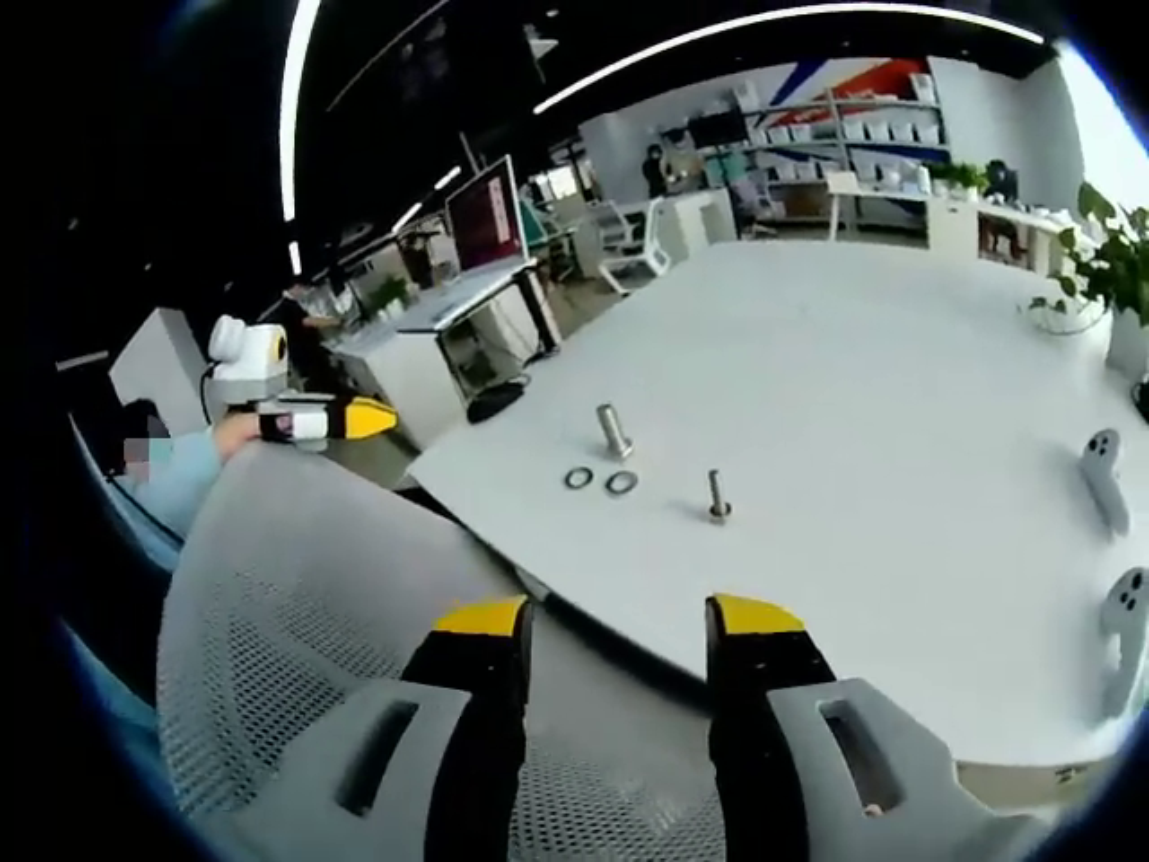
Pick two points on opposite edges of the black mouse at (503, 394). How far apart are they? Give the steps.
True span ≈ 11.3 cm
Endpoints: (467, 413), (525, 384)
Span in pixels = √((525 − 467)² + (413 − 384)²) = 65 px
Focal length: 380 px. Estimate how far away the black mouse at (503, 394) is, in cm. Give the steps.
Depth = focal length × true span / span in pixels = 380 × 11.3 / 65 = 66.1 cm
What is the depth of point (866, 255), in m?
0.735
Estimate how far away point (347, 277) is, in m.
3.920
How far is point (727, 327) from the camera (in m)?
0.616
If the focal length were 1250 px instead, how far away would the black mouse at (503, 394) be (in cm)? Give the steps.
Depth = focal length × true span / span in pixels = 1250 × 11.3 / 65 = 217.3 cm
